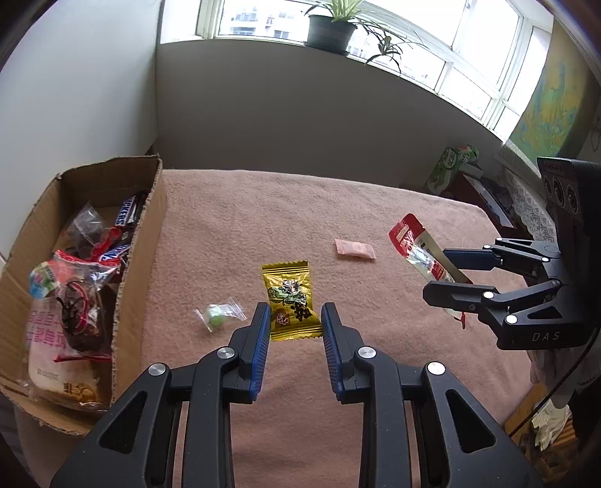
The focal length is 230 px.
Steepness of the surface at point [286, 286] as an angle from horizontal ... 10°
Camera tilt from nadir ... 42°
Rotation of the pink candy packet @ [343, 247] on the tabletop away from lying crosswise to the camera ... 2°
